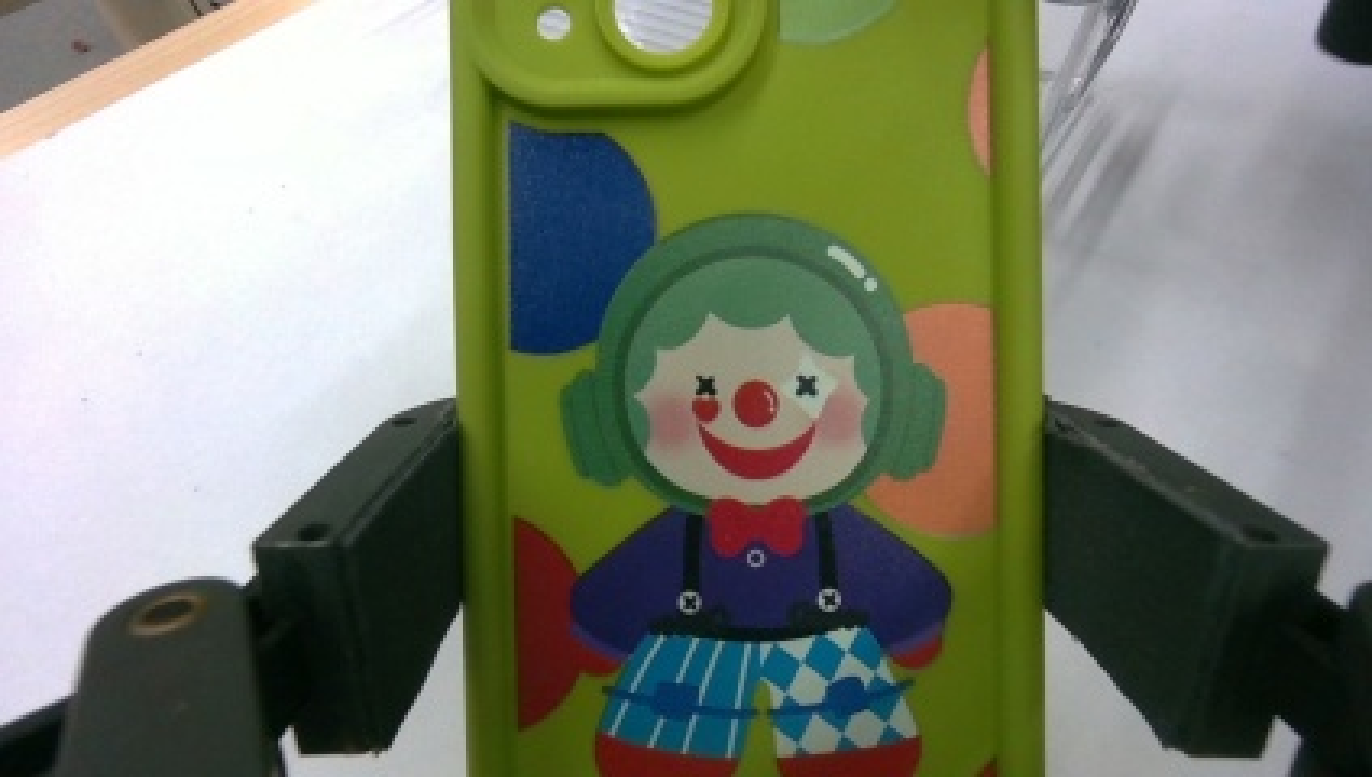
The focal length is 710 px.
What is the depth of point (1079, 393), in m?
0.20
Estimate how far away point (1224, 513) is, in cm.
6.2
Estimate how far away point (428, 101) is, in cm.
30.4
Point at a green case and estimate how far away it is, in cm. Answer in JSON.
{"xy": [749, 383], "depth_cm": 8.2}
